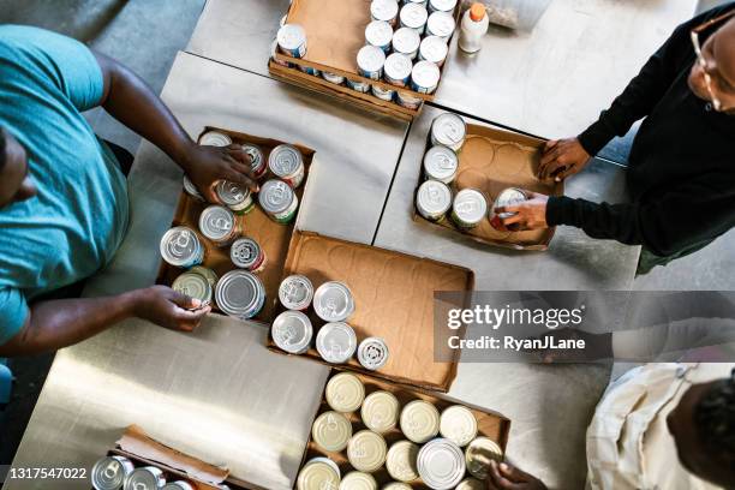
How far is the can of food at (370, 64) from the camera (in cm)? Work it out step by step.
Opposite edges: (371, 45), (371, 79)
Actual size: about 9.3 cm
Apparent size = 79 - 45 = 34 px
Focal length: about 510 px
Distance from the camera = focal length * actual size / apparent size = 510 * 9.3 / 34 = 139.5 cm
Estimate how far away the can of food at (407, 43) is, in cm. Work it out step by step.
Opposite edges: (410, 28), (402, 54)
Actual size: about 7.5 cm
Apparent size = sqrt((410 - 402)^2 + (54 - 28)^2) = 27 px
Distance from the camera = focal length * actual size / apparent size = 510 * 7.5 / 27 = 141.7 cm
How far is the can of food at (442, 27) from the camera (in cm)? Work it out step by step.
Opposite edges: (427, 20), (455, 28)
Actual size: about 8.3 cm
Apparent size = sqrt((455 - 427)^2 + (28 - 20)^2) = 29 px
Distance from the camera = focal length * actual size / apparent size = 510 * 8.3 / 29 = 146.0 cm
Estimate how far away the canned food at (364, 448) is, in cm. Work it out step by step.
Opposite edges: (366, 429), (366, 472)
Actual size: about 11.3 cm
Apparent size = 472 - 429 = 43 px
Distance from the camera = focal length * actual size / apparent size = 510 * 11.3 / 43 = 134.0 cm
